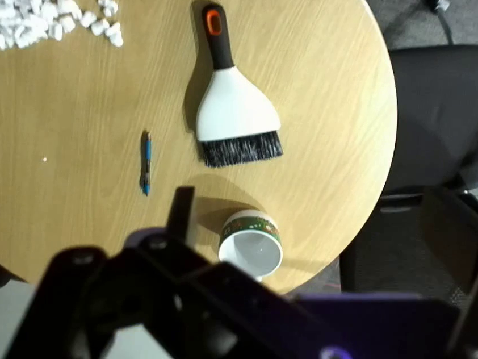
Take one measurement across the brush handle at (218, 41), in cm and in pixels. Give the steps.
Physical size ~ 10.4 cm
Edges: (211, 3), (223, 68)
Apparent size = sqrt((223 - 211)**2 + (68 - 3)**2) = 66 px
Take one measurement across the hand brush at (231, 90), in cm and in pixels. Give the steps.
Physical size ~ 28.8 cm
Edges: (217, 3), (244, 162)
Apparent size = sqrt((244 - 217)**2 + (162 - 3)**2) = 161 px
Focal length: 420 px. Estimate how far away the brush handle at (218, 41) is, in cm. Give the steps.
Depth = focal length * physical size / apparent size = 420 * 10.4 / 66 = 66.2 cm
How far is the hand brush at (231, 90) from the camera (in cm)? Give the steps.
Depth = focal length * physical size / apparent size = 420 * 28.8 / 161 = 75.1 cm
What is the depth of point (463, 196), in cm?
114.5
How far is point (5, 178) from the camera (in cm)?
82.6
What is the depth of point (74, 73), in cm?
71.4
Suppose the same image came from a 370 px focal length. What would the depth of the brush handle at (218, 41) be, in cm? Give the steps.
Depth = focal length * physical size / apparent size = 370 * 10.4 / 66 = 58.3 cm
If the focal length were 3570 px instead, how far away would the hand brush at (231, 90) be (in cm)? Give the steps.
Depth = focal length * physical size / apparent size = 3570 * 28.8 / 161 = 638.6 cm
